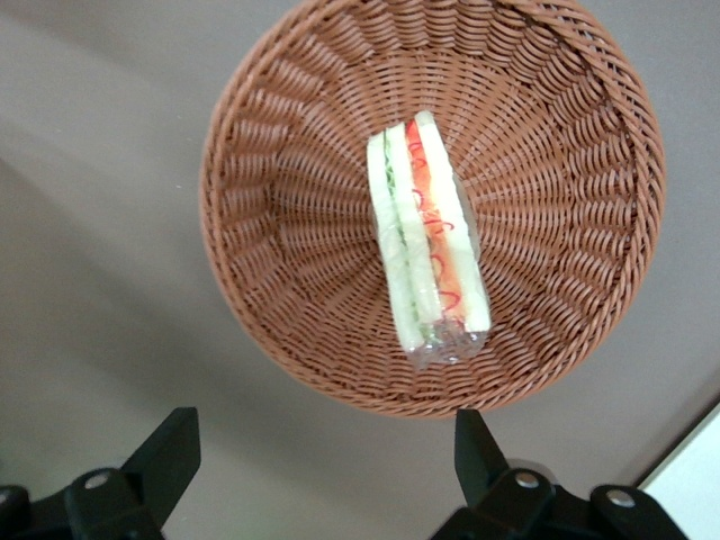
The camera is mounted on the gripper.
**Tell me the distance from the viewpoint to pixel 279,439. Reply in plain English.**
About 16.3 in from the camera.

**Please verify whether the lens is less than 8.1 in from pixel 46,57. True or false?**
false

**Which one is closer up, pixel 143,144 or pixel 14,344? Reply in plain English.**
Pixel 143,144 is closest.

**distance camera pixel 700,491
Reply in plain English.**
14.8 in from the camera.

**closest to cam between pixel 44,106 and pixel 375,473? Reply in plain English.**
Pixel 44,106 is closer.

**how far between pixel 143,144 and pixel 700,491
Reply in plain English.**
About 21.5 in.

